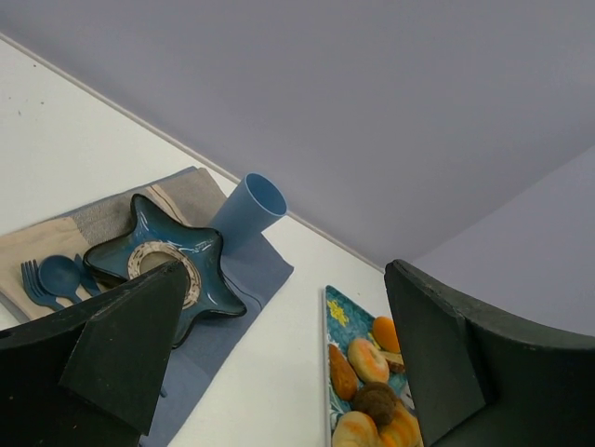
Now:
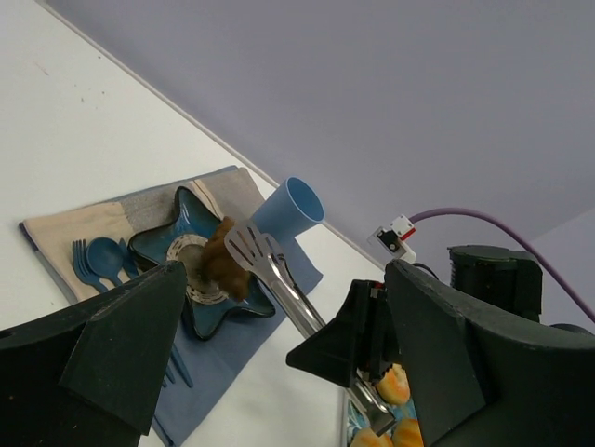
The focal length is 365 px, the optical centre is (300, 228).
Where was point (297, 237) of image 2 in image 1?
[263, 232]
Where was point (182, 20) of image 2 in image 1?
[120, 20]
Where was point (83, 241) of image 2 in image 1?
[33, 262]
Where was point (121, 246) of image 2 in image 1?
[76, 262]
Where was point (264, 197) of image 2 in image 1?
[226, 195]
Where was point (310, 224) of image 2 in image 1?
[274, 219]
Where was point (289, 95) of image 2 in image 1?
[241, 90]
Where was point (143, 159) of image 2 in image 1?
[93, 169]
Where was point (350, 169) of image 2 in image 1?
[311, 159]
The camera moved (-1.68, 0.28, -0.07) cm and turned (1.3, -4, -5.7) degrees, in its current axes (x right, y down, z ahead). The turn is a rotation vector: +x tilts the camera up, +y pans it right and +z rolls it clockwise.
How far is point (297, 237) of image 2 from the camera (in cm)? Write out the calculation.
Same point in image 1: (263, 232)
Lens distortion: small
With the camera's turn undone = (263, 232) rotated by (-1.3, 4, 5.7) degrees = (288, 238)
Shift in x = 288 − 297 = -9 px, too small to triangulate
Estimated depth ≈ 74.4 cm
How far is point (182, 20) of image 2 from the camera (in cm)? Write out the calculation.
Same point in image 1: (120, 20)
Lens distortion: small
With the camera's turn undone = (120, 20) rotated by (-1.3, 4, 5.7) degrees = (173, 22)
Shift in x = 173 − 182 = -9 px, too small to triangulate
Estimated depth ≈ 59.8 cm
